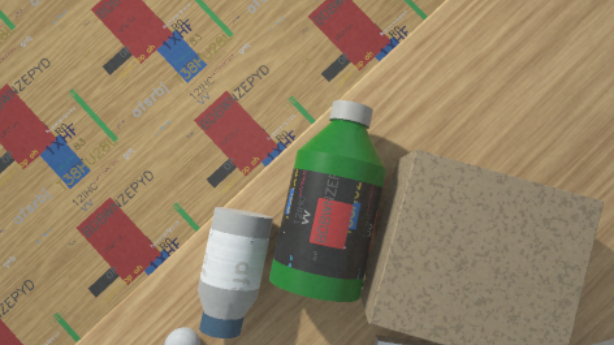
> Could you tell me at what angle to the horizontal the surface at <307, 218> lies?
25°
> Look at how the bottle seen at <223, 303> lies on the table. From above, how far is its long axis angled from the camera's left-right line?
79°
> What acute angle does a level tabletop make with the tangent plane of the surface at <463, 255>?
0°
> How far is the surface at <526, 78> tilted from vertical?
90°
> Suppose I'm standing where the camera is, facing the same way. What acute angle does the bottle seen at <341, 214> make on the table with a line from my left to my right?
78°
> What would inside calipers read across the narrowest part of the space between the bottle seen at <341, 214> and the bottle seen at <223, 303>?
0.8cm
